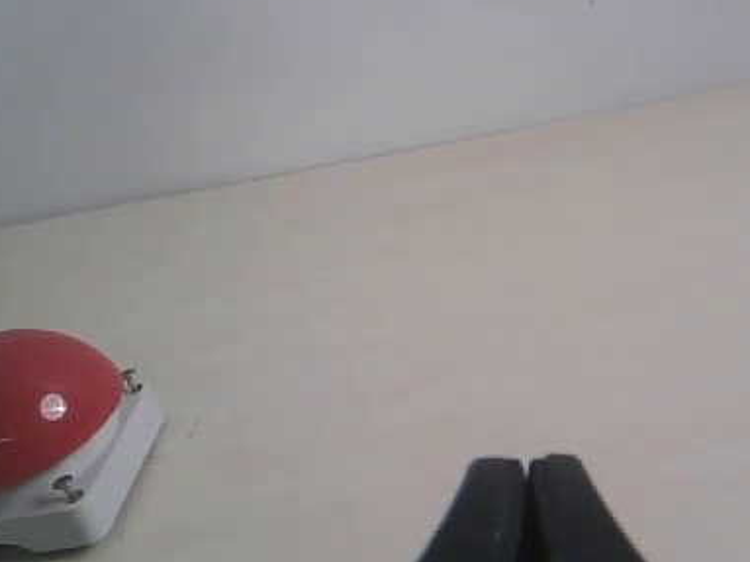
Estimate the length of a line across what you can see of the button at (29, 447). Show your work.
Physical span ≈ 8.9 cm
Edge pixels: (29, 329), (29, 551)
Apparent span = 551 - 329 = 222 px
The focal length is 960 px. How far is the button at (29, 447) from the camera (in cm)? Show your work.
Depth = focal length × physical span / apparent span = 960 × 8.9 / 222 = 38.5 cm
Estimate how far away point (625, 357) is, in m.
0.440
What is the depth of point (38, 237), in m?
0.673
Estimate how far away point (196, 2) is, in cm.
63.2
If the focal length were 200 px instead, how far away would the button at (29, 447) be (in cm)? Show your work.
Depth = focal length × physical span / apparent span = 200 × 8.9 / 222 = 8.0 cm
